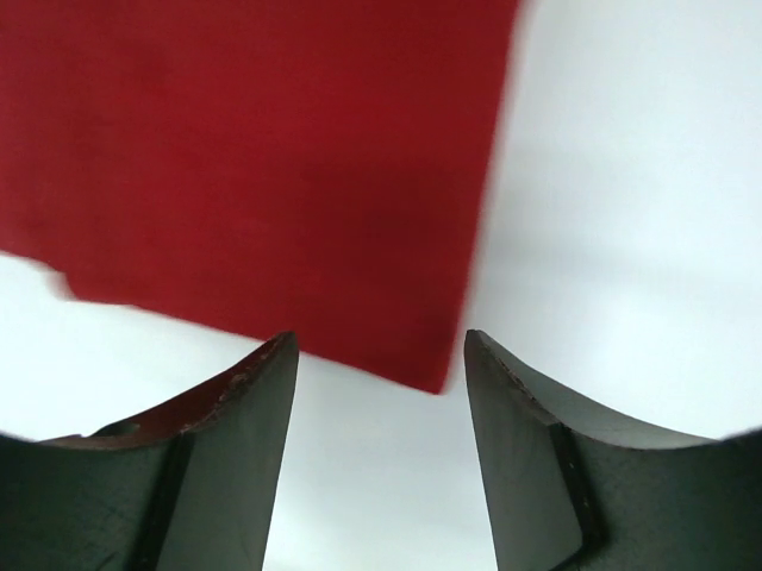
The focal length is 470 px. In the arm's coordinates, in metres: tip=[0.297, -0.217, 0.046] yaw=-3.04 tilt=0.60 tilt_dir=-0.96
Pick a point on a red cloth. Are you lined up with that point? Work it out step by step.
Red cloth: at (257, 169)
Going straight down, the gripper lands at: (402, 313)
Offset right in the image ≈ -0.054 m
Offset up in the image ≈ 0.051 m
Image right, in the arm's axes = (cos(yaw), sin(yaw)) = (cos(-3.04), sin(-3.04)) = (-0.995, -0.101)
Image up, in the arm's axes = (-sin(yaw), cos(yaw)) = (0.101, -0.995)
Move = offset right * image right + offset up * image up = -0.054 * (-0.995, -0.101) + 0.051 * (0.101, -0.995) = (0.059, -0.045) m
Target = tip + move = (0.297, -0.217) + (0.059, -0.045) = (0.356, -0.262) m
Distance to move = sqrt(0.059^2 + (-0.045)^2) = 0.074 m
Lined up (within 0.02 m)? 0.074 >= 0.02, so no
